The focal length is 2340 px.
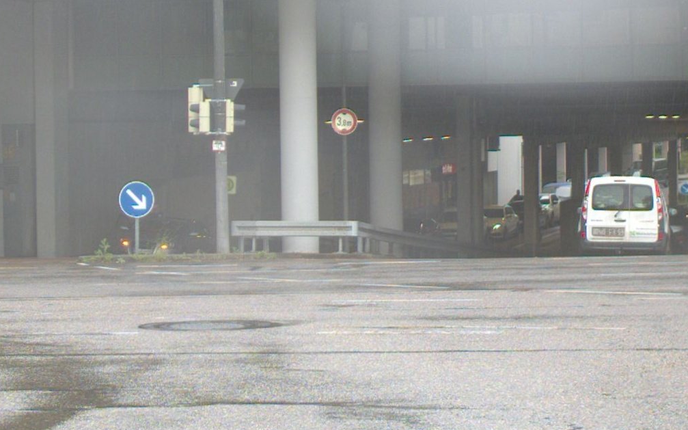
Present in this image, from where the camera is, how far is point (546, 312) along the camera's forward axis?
2098 centimetres

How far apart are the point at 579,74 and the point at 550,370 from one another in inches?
1668

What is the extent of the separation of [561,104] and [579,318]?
48.3 metres

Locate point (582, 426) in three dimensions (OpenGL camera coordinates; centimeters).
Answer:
(124, -109, -1232)

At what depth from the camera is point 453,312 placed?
21221 mm

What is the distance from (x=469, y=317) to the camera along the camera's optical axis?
66.6ft

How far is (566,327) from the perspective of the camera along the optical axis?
63.1ft

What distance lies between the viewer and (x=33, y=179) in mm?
58753

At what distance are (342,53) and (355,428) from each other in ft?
154

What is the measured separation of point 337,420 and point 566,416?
4.03ft

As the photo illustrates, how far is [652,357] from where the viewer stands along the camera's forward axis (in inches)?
644

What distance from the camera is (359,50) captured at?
58.7 m

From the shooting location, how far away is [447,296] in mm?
23841

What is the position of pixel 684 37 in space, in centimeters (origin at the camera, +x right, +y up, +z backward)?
(817, 425, -5656)

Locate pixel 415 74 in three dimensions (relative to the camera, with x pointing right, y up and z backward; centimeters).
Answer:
(177, 342, -5762)

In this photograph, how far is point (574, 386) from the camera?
1411cm
